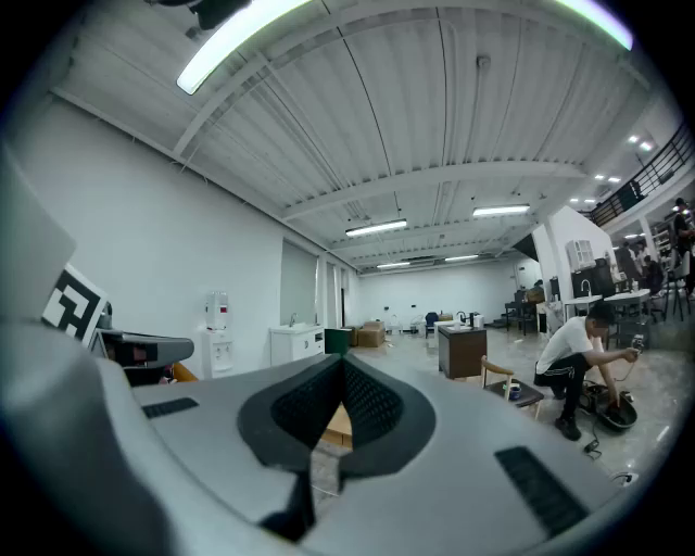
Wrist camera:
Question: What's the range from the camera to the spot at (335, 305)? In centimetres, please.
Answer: That's 473.0 centimetres.

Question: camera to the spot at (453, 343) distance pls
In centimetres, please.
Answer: Approximately 158.1 centimetres.

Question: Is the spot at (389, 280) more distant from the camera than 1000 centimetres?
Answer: no

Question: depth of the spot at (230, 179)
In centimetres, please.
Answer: Close to 173.8 centimetres.

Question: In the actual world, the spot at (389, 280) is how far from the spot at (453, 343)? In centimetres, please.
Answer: I'd say 389.3 centimetres.

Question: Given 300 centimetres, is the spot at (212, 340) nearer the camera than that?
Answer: yes

